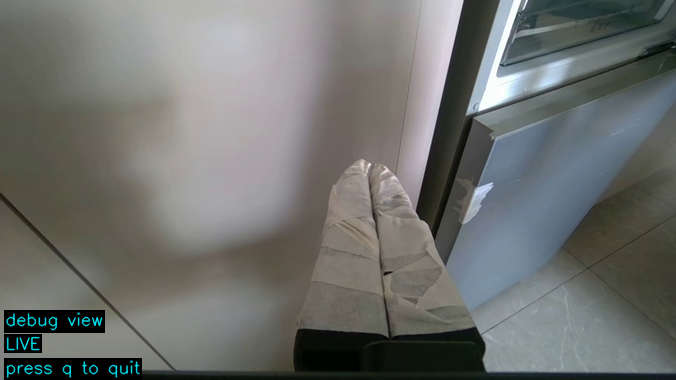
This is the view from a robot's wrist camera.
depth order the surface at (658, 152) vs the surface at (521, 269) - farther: the surface at (658, 152)
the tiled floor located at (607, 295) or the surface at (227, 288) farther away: the tiled floor located at (607, 295)
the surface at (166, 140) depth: 35.7 cm
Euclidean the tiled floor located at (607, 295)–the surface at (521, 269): 38.3 cm
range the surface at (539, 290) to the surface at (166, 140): 125.8 cm
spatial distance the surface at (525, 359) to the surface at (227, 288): 95.0 cm
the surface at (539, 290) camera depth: 117.9 cm
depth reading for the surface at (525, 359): 103.5 cm
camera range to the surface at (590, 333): 108.2 cm
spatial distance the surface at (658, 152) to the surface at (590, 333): 70.2 cm
